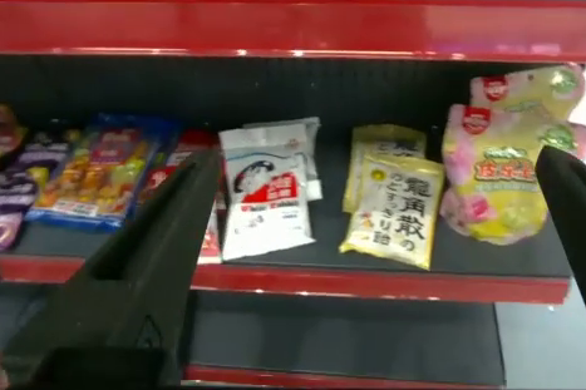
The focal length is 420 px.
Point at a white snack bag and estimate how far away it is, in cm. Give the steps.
Position in the image: (264, 156)
Edges: (230, 194), (305, 188)
Apparent size = √((305 - 230)² + (194 - 188)²) = 75 px
Actual size ≈ 11.9 cm
Distance = focal length × actual size / apparent size = 420 × 11.9 / 75 = 66.6 cm
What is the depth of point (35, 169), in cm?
72.8
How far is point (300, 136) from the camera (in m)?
0.71
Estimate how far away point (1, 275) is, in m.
0.66
